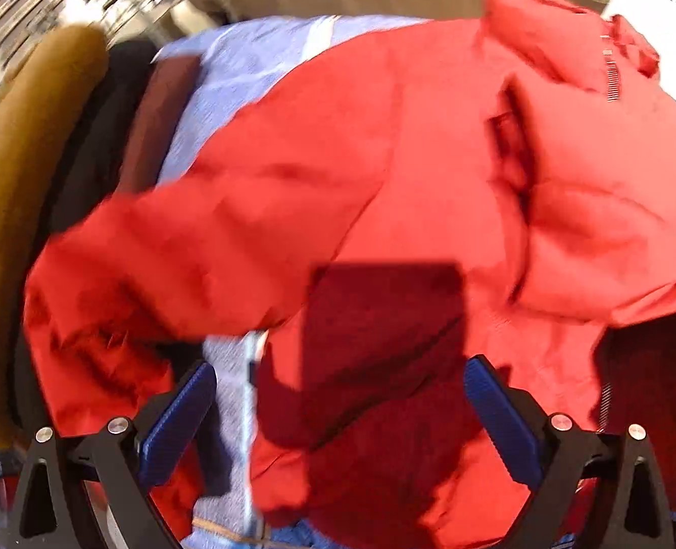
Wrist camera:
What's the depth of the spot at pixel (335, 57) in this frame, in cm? 22.1
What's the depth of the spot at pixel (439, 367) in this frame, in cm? 17.6
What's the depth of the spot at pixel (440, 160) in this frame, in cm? 19.4
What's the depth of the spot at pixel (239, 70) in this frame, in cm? 29.8
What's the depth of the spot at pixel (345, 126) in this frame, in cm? 20.4
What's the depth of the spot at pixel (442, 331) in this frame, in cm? 17.6
